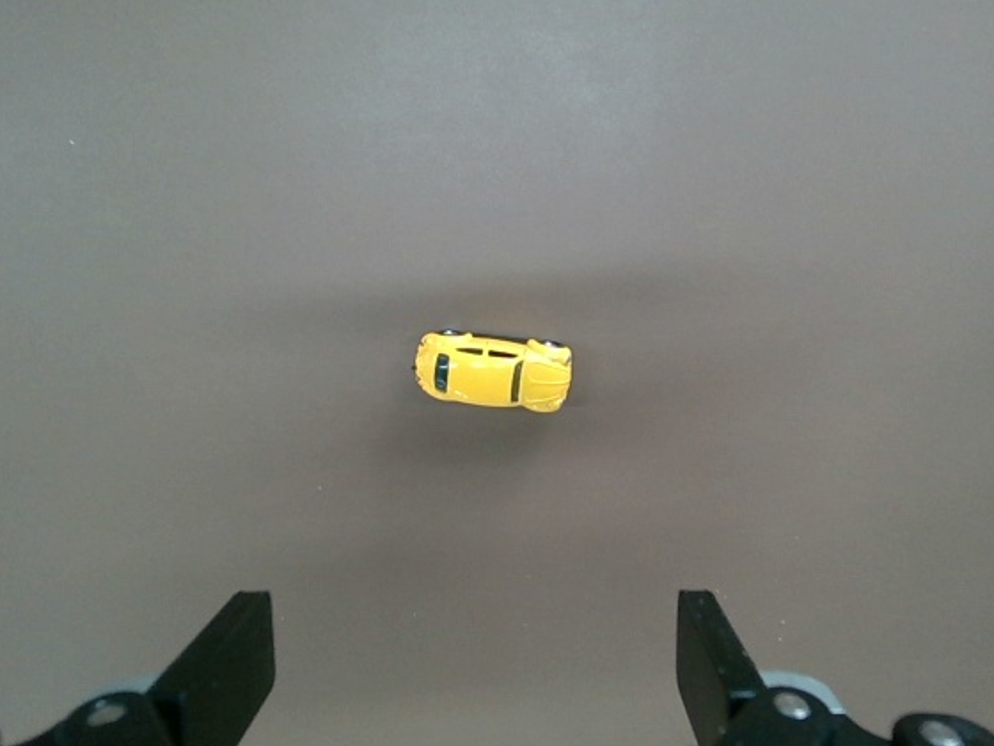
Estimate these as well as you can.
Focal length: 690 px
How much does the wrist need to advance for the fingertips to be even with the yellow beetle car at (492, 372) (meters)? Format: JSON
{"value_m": 0.286}
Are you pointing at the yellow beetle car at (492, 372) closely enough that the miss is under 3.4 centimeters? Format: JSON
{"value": true}
